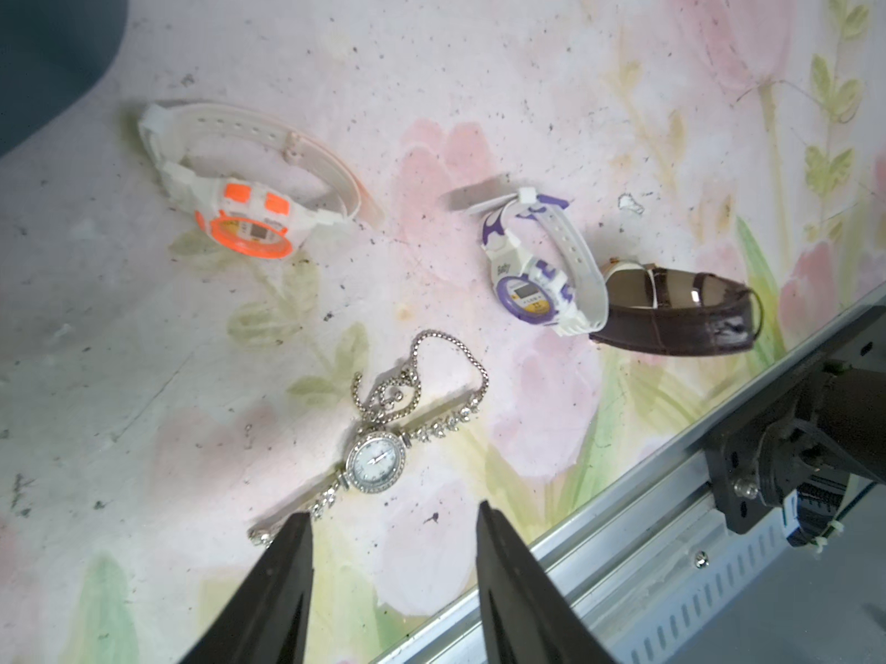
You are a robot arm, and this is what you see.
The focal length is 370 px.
Out of reach or not: with a 4.5 cm straight-line reach from the fingertips, is the purple-and-white watch seen at [552, 298] out of reach? Yes.
Relative to the white rubber watch seen at [246, 215], tell me if the purple-and-white watch seen at [552, 298] is right or left in the image. Right.
Down or up — which way should the gripper shift in the frame to approach the white rubber watch seen at [246, 215]? Up.
